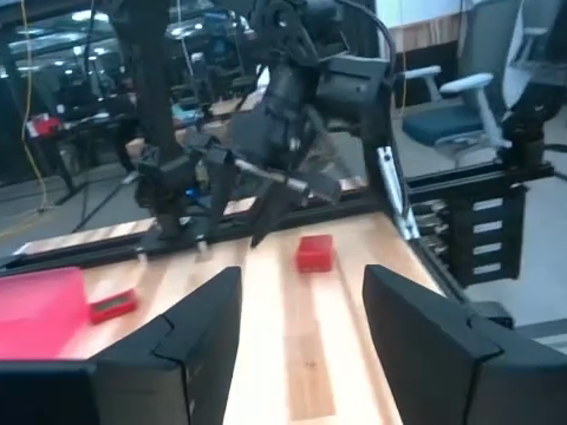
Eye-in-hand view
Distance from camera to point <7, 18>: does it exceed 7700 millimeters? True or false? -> False
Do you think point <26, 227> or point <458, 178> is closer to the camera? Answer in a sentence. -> That's point <458, 178>.
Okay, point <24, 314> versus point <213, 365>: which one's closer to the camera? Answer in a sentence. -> It looks like point <213, 365> is nearer.
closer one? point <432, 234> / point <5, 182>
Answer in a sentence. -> Point <432, 234> sits closer.
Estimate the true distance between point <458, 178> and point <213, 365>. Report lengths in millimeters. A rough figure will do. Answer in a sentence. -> They're about 680 millimeters apart.
